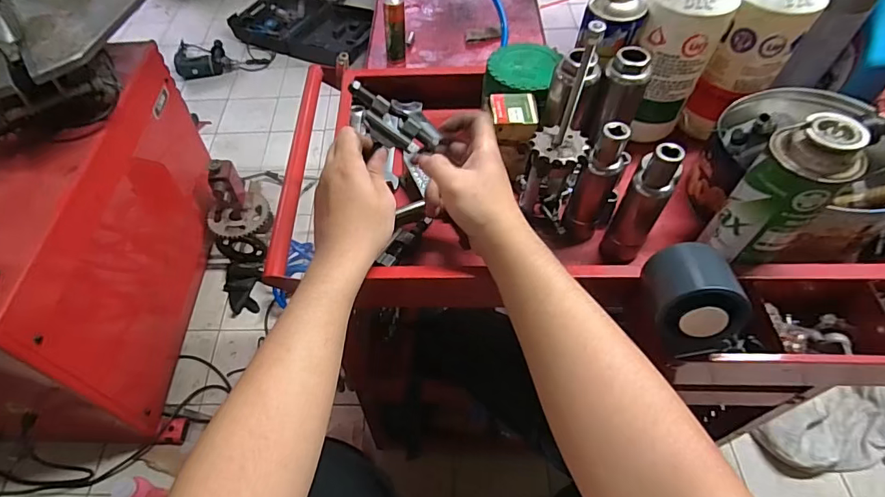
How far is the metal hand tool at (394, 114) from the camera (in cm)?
47.5
